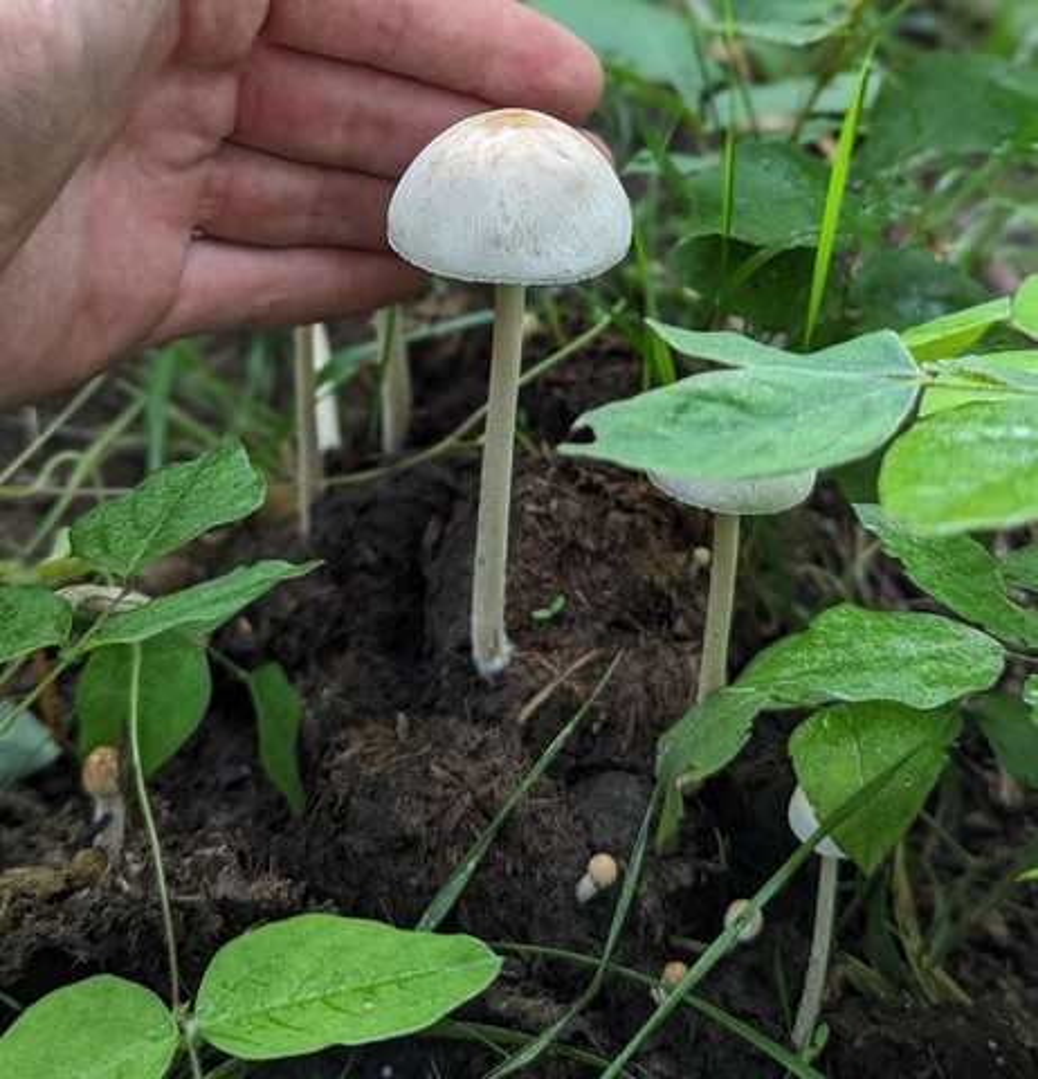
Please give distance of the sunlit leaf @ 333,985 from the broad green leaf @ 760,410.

13.8 cm.

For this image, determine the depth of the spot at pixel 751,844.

52.7 cm.

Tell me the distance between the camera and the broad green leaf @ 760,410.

36.7 cm.

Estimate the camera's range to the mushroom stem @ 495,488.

51.5 cm.

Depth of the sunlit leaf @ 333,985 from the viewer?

40.4 cm.

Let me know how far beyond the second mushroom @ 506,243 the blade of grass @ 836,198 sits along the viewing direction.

7.8 cm.

